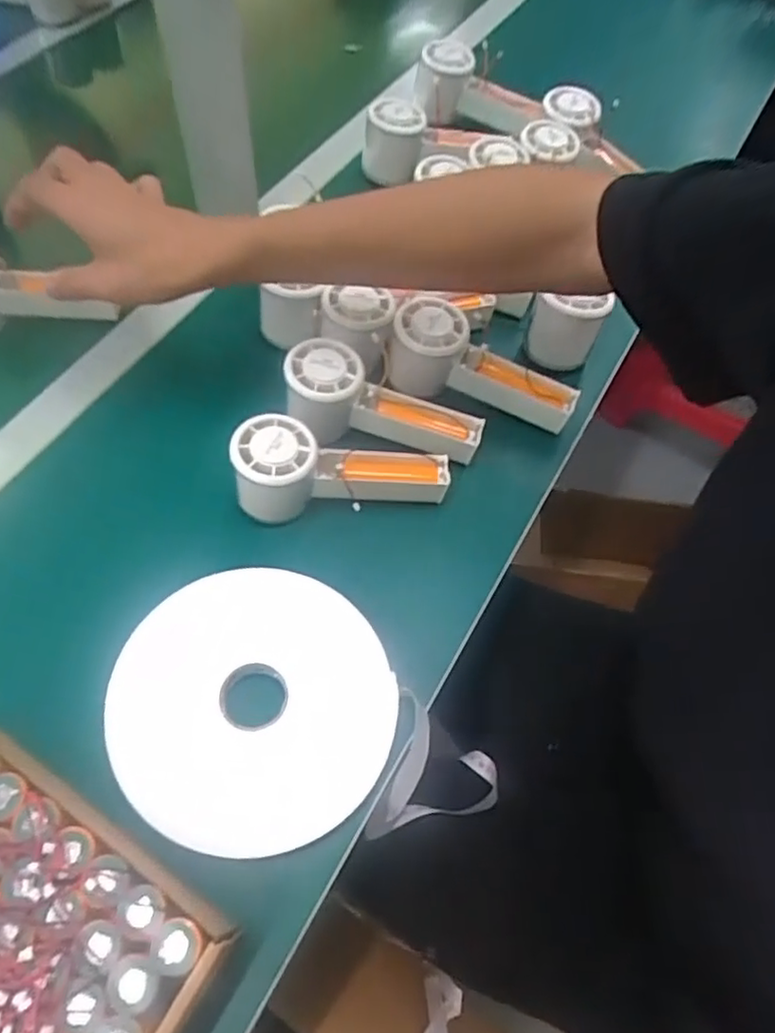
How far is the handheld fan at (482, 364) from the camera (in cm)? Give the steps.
Edge pixels: (398, 307), (566, 424)
True size ≈ 16.3 cm
Size in pixels = sqrt((566 - 398)^2 + (424 - 307)^2) = 205 px
Focal length ≈ 630 px
Distance from the camera = focal length * true size / size in pixels = 630 * 16.3 / 205 = 50.1 cm
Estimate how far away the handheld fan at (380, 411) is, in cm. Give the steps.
Edge pixels: (284, 360), (471, 461)
True size ≈ 16.3 cm
Size in pixels = sqrt((471 - 284)^2 + (461 - 360)^2) = 213 px
Distance from the camera = focal length * true size / size in pixels = 630 * 16.3 / 213 = 48.2 cm
